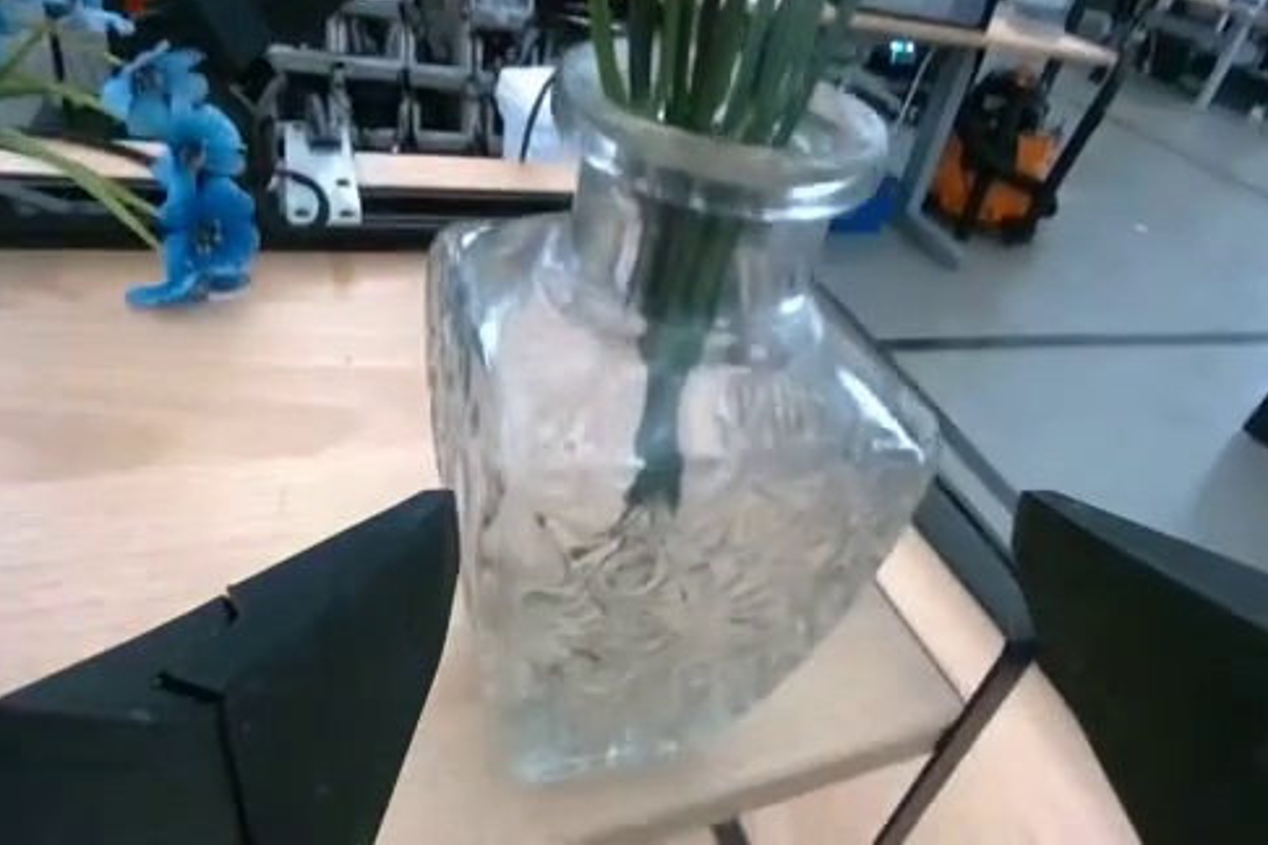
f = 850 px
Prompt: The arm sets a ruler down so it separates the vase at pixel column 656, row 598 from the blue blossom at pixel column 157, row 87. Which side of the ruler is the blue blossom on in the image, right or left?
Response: left

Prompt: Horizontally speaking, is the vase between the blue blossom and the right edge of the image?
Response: yes

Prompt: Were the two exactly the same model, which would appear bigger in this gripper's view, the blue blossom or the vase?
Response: the vase

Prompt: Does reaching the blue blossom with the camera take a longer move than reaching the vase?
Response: yes

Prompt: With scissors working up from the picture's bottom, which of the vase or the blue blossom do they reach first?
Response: the vase

